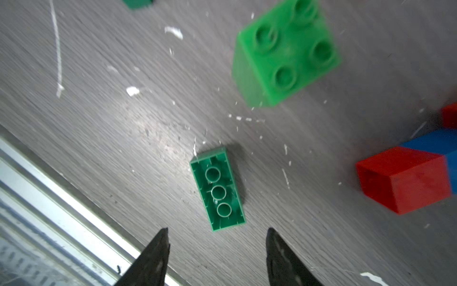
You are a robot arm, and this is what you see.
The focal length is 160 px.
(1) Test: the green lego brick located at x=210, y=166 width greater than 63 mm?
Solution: No
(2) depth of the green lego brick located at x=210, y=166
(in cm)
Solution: 13.6 cm
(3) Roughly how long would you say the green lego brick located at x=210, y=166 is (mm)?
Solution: 66 mm
